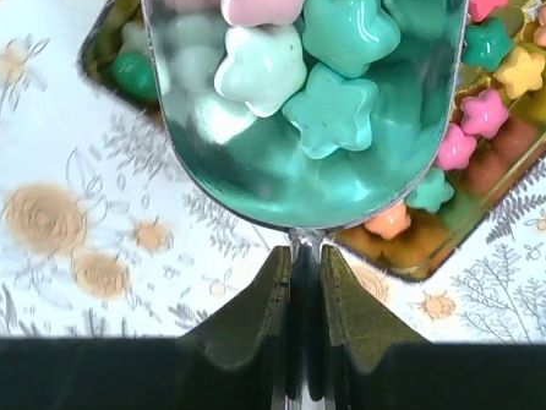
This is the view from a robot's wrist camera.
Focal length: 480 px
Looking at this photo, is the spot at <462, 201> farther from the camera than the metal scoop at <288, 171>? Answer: Yes.
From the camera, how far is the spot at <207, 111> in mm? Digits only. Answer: 105
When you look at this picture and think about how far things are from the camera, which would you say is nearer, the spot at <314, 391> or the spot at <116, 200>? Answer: spot at <314, 391>
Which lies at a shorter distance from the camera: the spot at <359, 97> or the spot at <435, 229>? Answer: spot at <359, 97>
